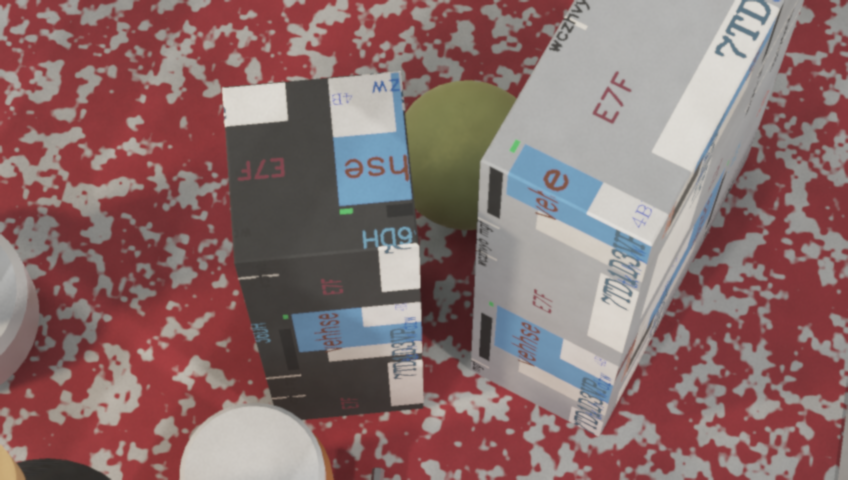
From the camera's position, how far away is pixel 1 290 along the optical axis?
0.866m

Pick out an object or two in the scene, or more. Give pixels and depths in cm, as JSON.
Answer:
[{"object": "box", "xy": [327, 241], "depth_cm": 69.3}]

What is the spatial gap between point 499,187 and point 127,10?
1.096 feet

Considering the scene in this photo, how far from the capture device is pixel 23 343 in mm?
876

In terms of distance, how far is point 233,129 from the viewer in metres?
0.709

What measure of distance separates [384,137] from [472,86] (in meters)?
0.172

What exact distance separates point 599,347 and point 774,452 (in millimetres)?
142

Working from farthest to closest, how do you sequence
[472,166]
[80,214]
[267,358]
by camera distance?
[80,214] > [472,166] > [267,358]

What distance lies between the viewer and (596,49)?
68.2 centimetres

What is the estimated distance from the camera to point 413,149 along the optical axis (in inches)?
34.08

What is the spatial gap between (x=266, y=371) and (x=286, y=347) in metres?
0.030

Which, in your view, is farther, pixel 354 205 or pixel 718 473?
pixel 718 473

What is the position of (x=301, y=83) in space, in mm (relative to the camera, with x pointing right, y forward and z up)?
(-44, 715, 56)

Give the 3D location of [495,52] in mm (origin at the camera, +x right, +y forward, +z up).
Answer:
(34, 944, 89)

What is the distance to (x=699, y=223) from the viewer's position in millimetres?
826

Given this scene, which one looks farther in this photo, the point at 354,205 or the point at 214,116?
the point at 214,116

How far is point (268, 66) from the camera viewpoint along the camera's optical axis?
942 millimetres

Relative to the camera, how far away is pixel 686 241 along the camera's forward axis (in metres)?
0.804
